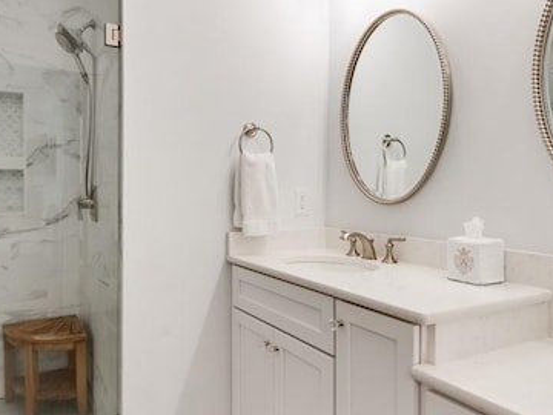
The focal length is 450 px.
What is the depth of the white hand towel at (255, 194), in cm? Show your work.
Endpoints: (257, 152), (254, 237)
True size ≈ 36.2 cm
Size in pixels = sqrt((257 - 254)^2 + (237 - 152)^2) = 85 px
Depth = focal length * true size / size in pixels = 450 * 36.2 / 85 = 191.6 cm
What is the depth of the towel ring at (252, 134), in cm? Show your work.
Endpoints: (237, 143), (274, 143)
True size ≈ 16.9 cm
Size in pixels = 274 - 237 = 37 px
Depth = focal length * true size / size in pixels = 450 * 16.9 / 37 = 205.5 cm
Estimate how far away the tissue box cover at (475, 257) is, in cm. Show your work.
Endpoints: (446, 260), (504, 260)
True size ≈ 18.2 cm
Size in pixels = 504 - 446 = 58 px
Depth = focal length * true size / size in pixels = 450 * 18.2 / 58 = 141.2 cm
